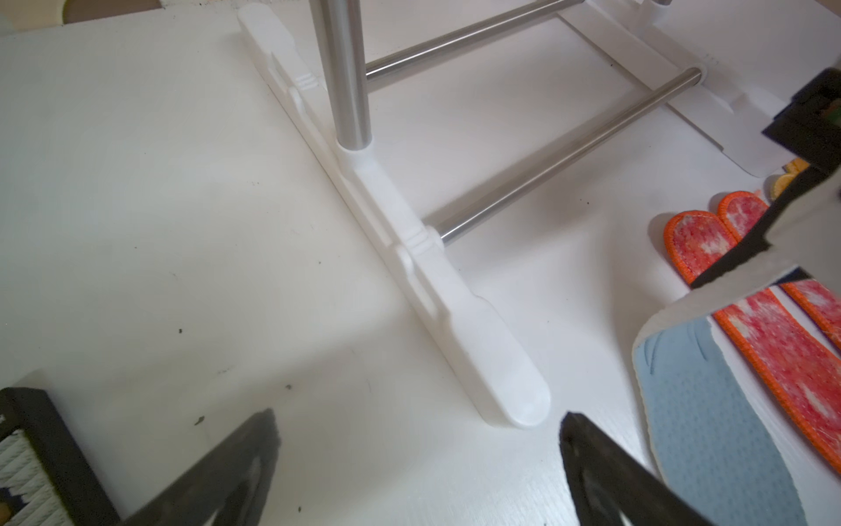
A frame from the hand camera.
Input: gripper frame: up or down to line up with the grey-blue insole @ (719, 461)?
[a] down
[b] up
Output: [a]
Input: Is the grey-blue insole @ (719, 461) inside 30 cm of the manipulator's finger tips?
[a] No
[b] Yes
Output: [b]
